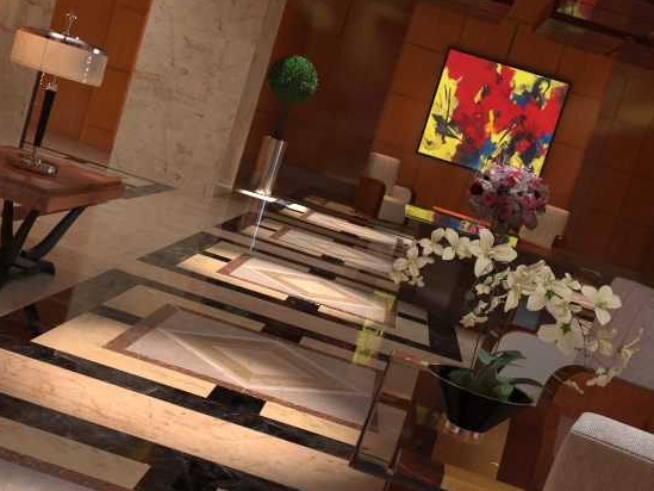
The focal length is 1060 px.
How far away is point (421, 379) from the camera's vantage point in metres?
3.76

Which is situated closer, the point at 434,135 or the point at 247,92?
the point at 247,92

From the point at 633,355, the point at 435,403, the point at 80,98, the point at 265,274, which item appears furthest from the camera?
the point at 80,98

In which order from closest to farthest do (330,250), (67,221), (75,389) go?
(75,389), (67,221), (330,250)

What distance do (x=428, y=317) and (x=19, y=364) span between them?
4.69 m

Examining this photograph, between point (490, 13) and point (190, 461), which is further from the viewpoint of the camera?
point (490, 13)

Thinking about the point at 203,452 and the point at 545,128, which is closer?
the point at 203,452

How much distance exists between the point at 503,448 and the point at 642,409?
154cm

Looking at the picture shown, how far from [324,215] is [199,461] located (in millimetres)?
10755

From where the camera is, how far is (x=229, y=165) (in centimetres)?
1292

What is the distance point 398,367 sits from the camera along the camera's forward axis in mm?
3847

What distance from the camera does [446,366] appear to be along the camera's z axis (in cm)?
335

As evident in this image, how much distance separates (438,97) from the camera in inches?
656

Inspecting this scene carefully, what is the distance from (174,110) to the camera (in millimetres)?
12342

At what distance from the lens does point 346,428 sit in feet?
15.3

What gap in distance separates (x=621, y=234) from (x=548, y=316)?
10.7m

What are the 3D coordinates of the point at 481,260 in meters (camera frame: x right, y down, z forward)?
(0.45, 0.04, 3.06)

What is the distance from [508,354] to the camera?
131 inches

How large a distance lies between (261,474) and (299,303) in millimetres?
3582

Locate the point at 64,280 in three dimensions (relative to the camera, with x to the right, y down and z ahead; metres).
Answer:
(-1.46, 0.20, 5.84)

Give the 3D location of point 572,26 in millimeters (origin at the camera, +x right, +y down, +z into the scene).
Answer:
(3155, -2810, 13708)

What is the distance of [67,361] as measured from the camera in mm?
4384

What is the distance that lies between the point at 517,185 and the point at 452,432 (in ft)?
18.7
